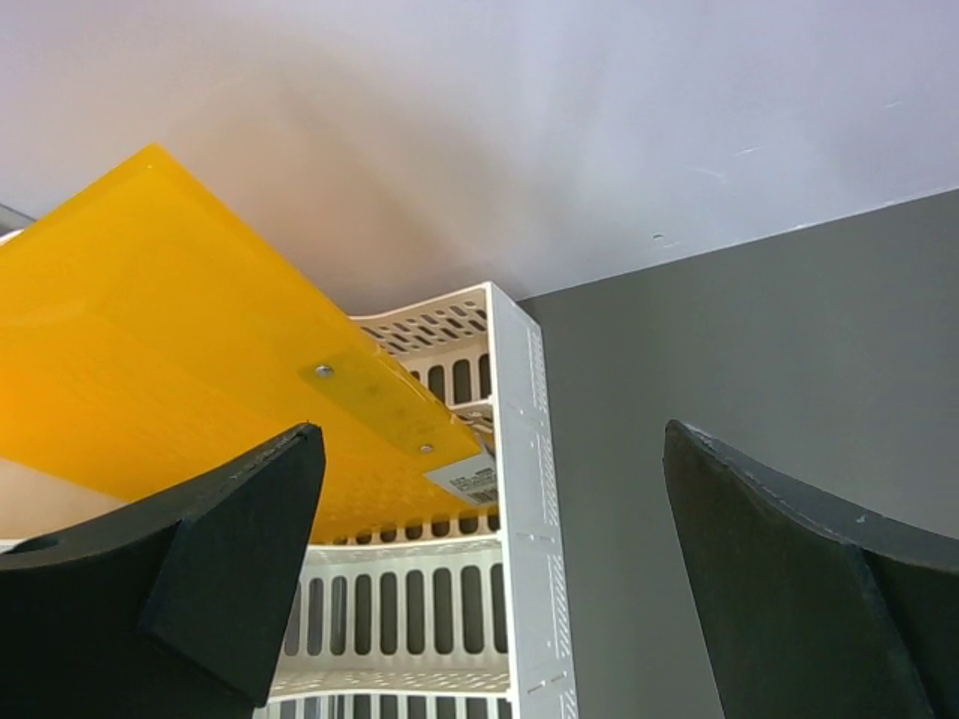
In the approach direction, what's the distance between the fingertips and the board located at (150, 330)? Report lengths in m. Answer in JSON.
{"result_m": 0.088}
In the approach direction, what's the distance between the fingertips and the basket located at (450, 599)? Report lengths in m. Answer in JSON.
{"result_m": 0.058}
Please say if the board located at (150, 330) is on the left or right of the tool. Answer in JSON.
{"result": "left"}
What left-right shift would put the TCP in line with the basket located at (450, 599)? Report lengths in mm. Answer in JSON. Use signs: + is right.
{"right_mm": -28}
